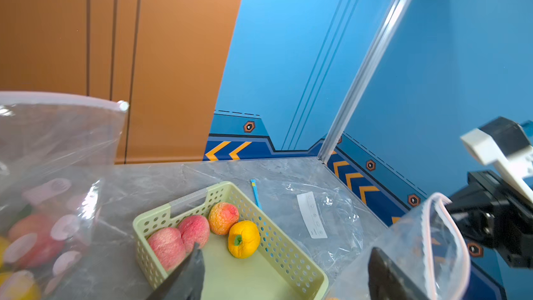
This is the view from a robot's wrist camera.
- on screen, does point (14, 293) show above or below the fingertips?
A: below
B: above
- A: below
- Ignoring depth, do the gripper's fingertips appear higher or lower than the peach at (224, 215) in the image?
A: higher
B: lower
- B: lower
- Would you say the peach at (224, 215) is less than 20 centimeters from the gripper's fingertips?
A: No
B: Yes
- A: No
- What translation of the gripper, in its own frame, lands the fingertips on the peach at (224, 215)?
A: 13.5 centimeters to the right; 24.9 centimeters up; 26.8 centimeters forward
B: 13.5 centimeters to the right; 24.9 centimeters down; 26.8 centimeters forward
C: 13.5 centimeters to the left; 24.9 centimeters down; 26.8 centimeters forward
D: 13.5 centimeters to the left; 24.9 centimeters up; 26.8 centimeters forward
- C: 13.5 centimeters to the left; 24.9 centimeters down; 26.8 centimeters forward
